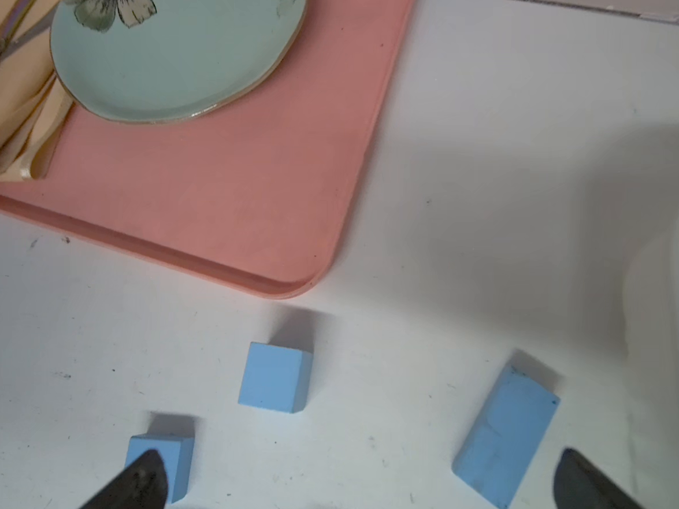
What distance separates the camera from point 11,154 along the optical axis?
291mm

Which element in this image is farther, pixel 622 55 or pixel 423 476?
pixel 622 55

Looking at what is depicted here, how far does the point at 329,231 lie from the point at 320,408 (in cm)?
10.0

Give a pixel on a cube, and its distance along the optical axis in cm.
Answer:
(274, 375), 20.6 cm

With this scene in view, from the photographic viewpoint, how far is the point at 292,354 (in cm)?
20.8

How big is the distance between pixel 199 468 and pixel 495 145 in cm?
26.0

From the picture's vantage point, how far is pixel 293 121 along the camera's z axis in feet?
0.918

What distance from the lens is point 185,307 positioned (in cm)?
25.5

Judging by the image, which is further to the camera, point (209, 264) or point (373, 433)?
point (209, 264)

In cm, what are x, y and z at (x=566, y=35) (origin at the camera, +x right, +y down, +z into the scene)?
(16.6, -14.9, 27.3)

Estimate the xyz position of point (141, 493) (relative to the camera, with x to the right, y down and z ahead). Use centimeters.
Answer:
(-4.3, 4.9, 8.8)

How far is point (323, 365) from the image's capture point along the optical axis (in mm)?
233

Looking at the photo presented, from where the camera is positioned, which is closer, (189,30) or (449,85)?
(449,85)

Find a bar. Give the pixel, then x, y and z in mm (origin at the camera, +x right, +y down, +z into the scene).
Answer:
[504, 433], at (85, 85, 195)

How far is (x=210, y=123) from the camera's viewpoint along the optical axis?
288 millimetres

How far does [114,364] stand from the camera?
25.1cm

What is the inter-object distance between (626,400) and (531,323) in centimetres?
5.9

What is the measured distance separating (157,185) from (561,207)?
0.272m

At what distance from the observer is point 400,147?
265 mm
